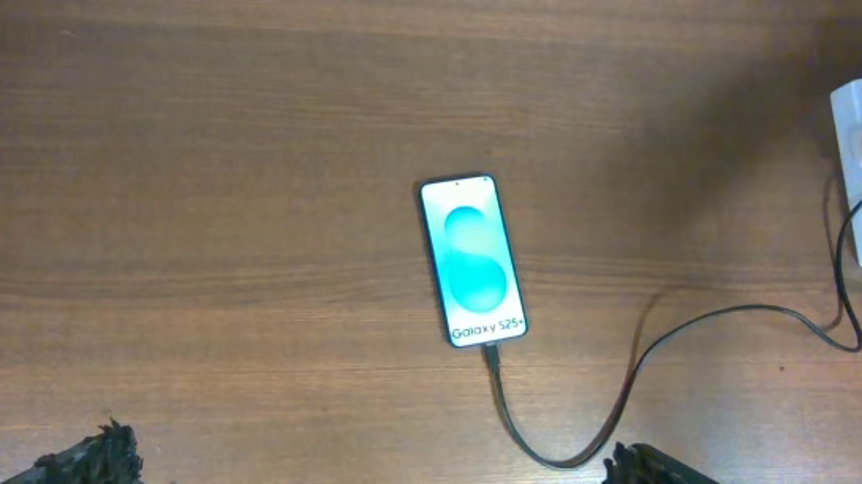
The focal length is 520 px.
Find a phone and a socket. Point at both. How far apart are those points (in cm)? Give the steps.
Phone: at (462, 207), depth ~ 49.2 cm
Socket: at (859, 100), depth ~ 54.9 cm
Difference across the image ~ 45.6 cm
Depth difference = 54.9 - 49.2 = 5.7 cm
Total distance = sqrt(difference across the image**2 + depth difference**2) = sqrt(45.6**2 + 5.7**2) = 46.0 cm
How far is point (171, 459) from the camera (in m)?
0.430
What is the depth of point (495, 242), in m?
0.490
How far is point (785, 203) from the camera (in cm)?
54.7
